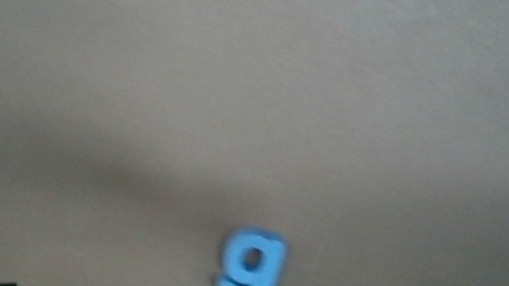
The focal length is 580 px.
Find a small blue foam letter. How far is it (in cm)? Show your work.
Pixel: (253, 260)
Edges: (223, 259), (279, 273)
Size in the image = √((279 - 223)² + (273 - 259)²) = 58 px
Real size ≈ 2.6 cm
Distance from the camera = focal length × real size / size in the image = 580 × 2.6 / 58 = 26.0 cm
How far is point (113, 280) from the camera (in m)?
0.26
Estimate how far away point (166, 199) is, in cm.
25.3
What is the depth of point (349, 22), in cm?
24.2
